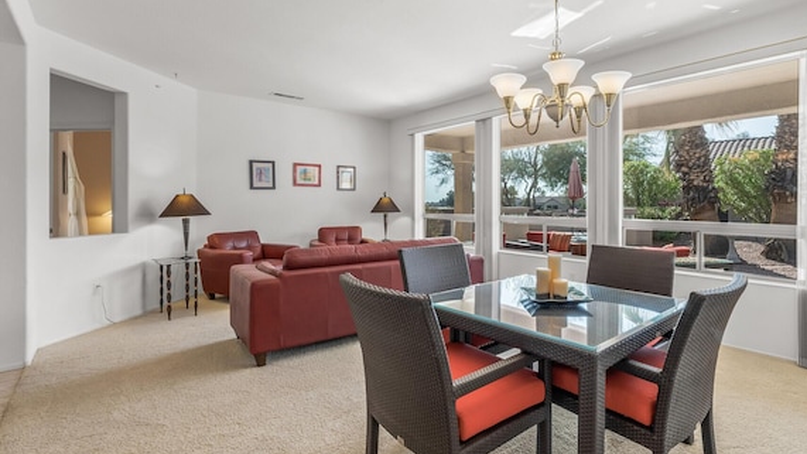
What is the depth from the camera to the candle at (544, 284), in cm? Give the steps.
Edge pixels: (544, 267), (543, 298)
Real span across the view ≈ 16.3 cm
Span in the image = sqrt((544 - 543)^2 + (298 - 267)^2) = 31 px
Focal length ≈ 420 px
Distance from the camera = focal length * real span / span in the image = 420 * 16.3 / 31 = 220.8 cm
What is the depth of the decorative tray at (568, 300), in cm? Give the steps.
Edge pixels: (522, 299), (592, 299)
Real span across the view ≈ 35.8 cm
Span in the image = 592 - 522 = 70 px
Distance from the camera = focal length * real span / span in the image = 420 * 35.8 / 70 = 214.8 cm
